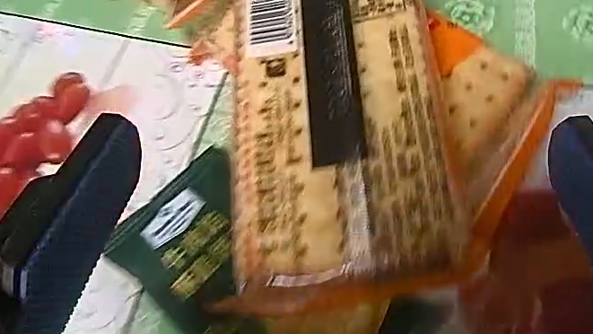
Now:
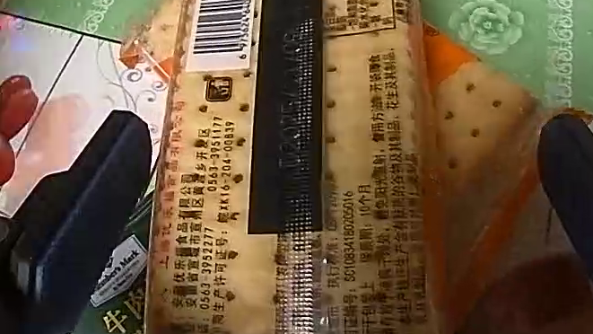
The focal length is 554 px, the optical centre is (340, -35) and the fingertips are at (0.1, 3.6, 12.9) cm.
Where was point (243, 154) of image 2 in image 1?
[300, 113]
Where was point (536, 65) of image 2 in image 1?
[508, 46]
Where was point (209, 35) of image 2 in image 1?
[261, 29]
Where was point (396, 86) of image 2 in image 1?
[411, 51]
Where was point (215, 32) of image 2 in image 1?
[266, 27]
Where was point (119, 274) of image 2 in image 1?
[176, 220]
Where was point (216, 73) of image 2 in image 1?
[271, 56]
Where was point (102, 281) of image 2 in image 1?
[158, 230]
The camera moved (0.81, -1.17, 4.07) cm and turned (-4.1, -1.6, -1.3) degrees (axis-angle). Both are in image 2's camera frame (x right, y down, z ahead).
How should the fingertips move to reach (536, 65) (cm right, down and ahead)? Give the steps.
In image 1: (508, 46)
Lens distortion: significant, but it mostly cancels in the depth
Without the rotation = (508, 46) rotated by (4.1, 1.6, 1.3) degrees = (522, 10)
Parallax in y = 10 - 65 = -55 px
Pixels from centre = 10 - (-35) = 45 px
Depth = (focal length * move down - pixels from centre * move ahead) / parallax = (554 * (-1.17) - 45 * 4.07) / (-55) = (-648.18 - 183.15) / (-55) = -831.33 / (-55) = 15.1 cm
Right of the camera ≈ 5.7 cm
Down from the camera ≈ 2.9 cm
From the fingertips = (right, down, depth) - fingertips = (5.7, 2.9, 15.1) - (0.1, 3.6, 12.9) = (5.6, -0.7, 2.2) cm
If I closed now, would that point be between the fingertips? no
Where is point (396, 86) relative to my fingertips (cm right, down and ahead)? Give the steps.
In image 1: (411, 51)
Lens distortion: small
Without the rotation = (411, 51) rotated by (4.1, 1.6, 1.3) degrees = (425, 13)
Parallax in y = 13 - 86 = -73 px
Pixels from centre = 13 - (-35) = 48 px
Depth = (focal length * move down - pixels from centre * move ahead) / parallax = (554 * (-1.17) - 48 * 4.07) / (-73) = (-648.18 - 195.36) / (-73) = -843.54 / (-73) = 11.6 cm
Right of the camera = (x - centre x) * depth / focal length = (396 - 340) * 11.6 / 554 = 1.2 cm
Down from the camera = (y - centre y) * depth / focal length = (86 - (-35)) * 11.6 / 554 = 2.5 cm
From the fingertips = (right, down, depth) - fingertips = (1.2, 2.5, 11.6) - (0.1, 3.6, 12.9) = (1.1, -1.1, -1.3) cm
If I closed now, would that point be between the fingertips? maybe
